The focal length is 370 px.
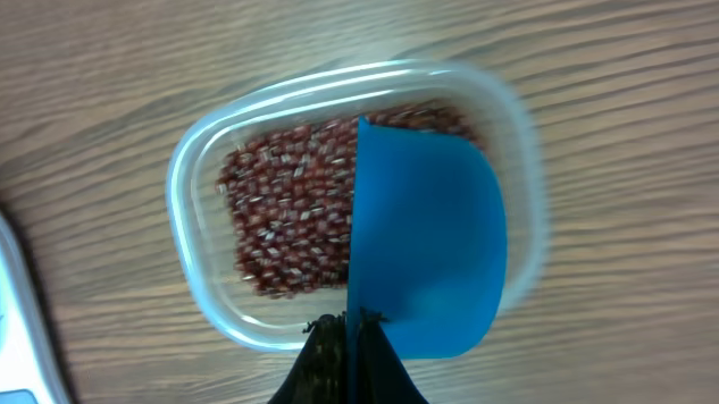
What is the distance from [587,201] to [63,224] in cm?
33.8

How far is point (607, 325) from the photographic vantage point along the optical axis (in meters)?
0.23

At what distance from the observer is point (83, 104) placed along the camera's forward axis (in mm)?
229

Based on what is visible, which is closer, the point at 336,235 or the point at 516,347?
the point at 336,235

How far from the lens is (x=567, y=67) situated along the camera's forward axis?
0.21 metres

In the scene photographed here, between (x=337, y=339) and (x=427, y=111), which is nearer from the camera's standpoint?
(x=337, y=339)

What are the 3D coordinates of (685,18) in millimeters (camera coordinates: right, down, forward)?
(182, -103, 205)

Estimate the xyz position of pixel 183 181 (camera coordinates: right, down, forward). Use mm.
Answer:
(-77, -9, 160)

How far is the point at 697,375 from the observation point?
0.24 m

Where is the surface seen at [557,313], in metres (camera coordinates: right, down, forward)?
(0.127, 0.072, 0.236)

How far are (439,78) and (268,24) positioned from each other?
0.398 feet

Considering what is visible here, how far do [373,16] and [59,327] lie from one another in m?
0.30

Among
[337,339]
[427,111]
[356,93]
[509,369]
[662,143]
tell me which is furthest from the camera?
[509,369]

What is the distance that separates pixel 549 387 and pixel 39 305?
352 mm

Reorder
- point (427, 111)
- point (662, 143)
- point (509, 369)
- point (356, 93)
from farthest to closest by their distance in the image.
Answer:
point (509, 369), point (662, 143), point (427, 111), point (356, 93)

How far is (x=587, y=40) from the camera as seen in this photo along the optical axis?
20.9cm

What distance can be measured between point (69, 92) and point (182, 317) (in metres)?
0.16

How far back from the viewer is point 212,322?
0.17 metres

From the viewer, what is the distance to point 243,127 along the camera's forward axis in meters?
0.16

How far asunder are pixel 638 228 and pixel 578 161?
5.7cm

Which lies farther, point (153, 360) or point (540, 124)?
point (153, 360)

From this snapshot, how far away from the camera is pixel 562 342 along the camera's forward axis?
23.8 cm

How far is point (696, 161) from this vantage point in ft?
0.71
